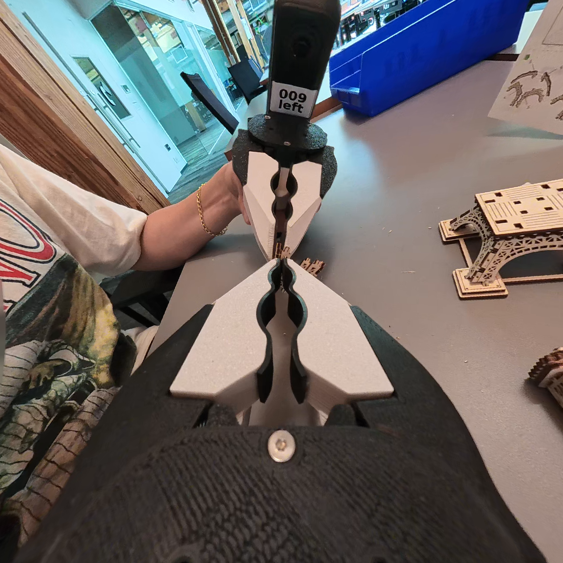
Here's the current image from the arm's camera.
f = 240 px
- the point at (299, 237) camera range: 16.7 centimeters
- Euclidean distance the point at (299, 237) to the point at (526, 37): 62.1 centimeters
- range to the point at (526, 37): 41.1 centimeters
